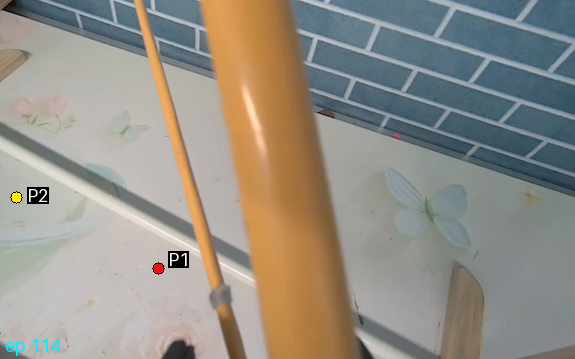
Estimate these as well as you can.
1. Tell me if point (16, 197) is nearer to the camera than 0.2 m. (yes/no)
no
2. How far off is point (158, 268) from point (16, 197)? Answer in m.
0.168 m
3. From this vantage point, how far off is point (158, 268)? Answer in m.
0.368 m
